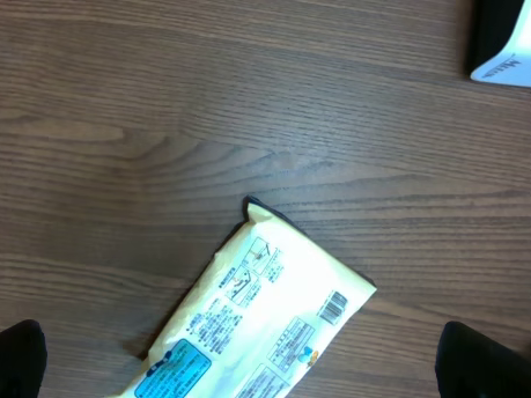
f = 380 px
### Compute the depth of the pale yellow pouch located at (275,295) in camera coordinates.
31.8 cm

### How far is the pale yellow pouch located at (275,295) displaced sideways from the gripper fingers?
3.5 cm right

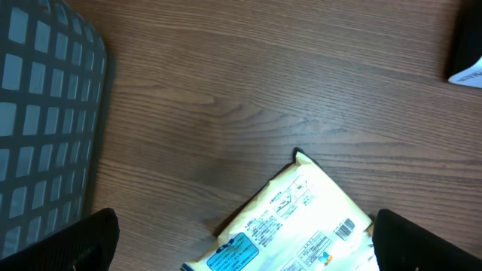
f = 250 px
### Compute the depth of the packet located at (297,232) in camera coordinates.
30.9 cm

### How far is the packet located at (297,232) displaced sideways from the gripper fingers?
7.0 cm right

